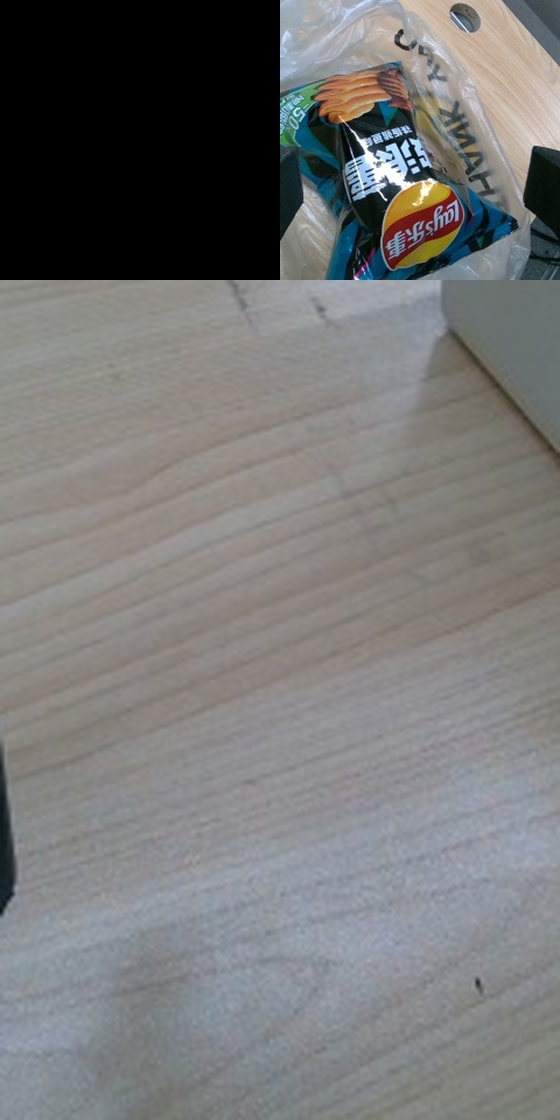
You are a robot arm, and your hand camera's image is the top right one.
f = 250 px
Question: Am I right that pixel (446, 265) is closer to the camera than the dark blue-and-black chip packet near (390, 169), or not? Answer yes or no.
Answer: No

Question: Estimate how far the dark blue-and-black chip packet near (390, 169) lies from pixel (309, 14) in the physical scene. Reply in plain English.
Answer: The segment joining pixel (309, 14) and the dark blue-and-black chip packet near (390, 169) has a length of 12.9 cm.

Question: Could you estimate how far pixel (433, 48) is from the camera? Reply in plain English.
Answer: As far as I can tell, pixel (433, 48) is 25.9 cm from the camera.

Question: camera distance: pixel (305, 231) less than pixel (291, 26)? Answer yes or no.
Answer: No

